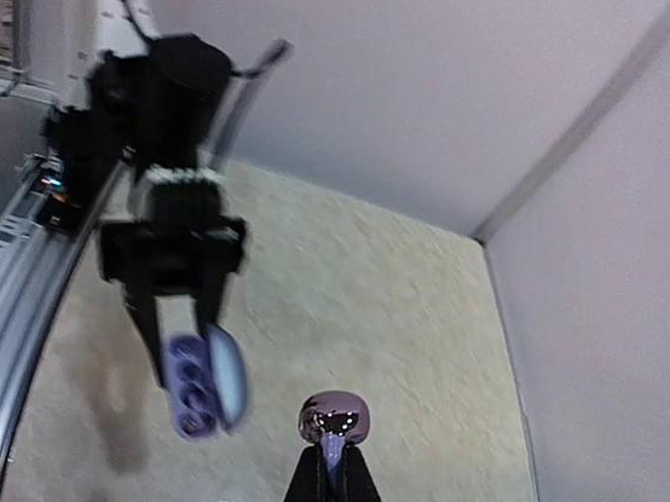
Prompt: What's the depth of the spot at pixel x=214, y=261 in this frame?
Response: about 0.249 meters

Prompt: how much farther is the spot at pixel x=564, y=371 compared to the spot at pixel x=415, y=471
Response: about 0.105 meters

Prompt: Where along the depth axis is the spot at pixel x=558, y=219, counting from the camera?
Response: about 0.692 meters

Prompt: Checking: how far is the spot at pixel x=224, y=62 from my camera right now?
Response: about 0.258 meters

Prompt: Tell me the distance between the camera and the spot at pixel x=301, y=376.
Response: about 0.500 meters

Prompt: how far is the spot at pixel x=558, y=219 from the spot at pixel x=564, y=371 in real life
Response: about 0.280 meters

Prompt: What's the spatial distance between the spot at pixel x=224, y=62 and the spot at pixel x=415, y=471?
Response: about 0.503 meters

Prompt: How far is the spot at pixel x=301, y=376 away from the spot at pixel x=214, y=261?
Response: about 0.295 meters

